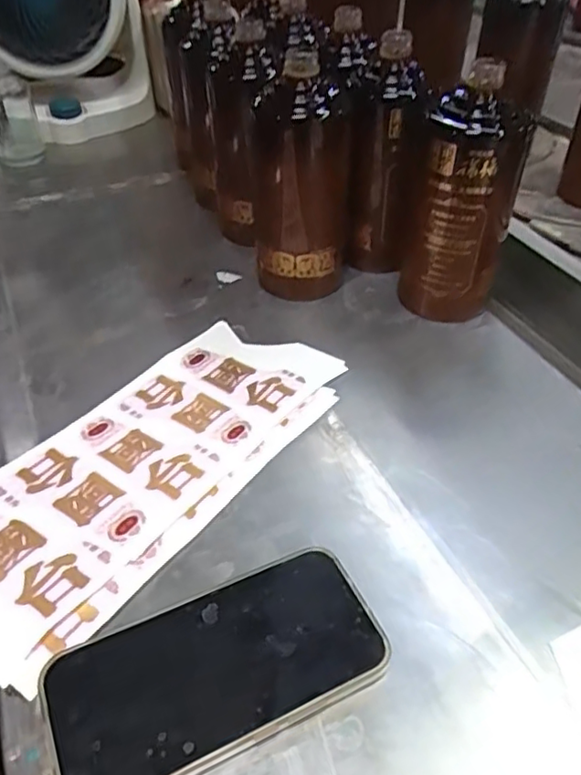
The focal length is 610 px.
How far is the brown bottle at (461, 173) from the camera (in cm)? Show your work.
Edges: (489, 58), (439, 322)
Actual size ≈ 21.7 cm
Apparent size = √((489 − 439)² + (322 − 58)²) = 269 px
Depth = focal length × actual size ÷ apparent size = 610 × 21.7 ÷ 269 = 49.2 cm
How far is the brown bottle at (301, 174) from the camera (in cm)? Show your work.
Edges: (301, 49), (301, 300)
Actual size ≈ 21.3 cm
Apparent size = 300 − 49 = 251 px
Depth = focal length × actual size ÷ apparent size = 610 × 21.3 ÷ 251 = 51.8 cm
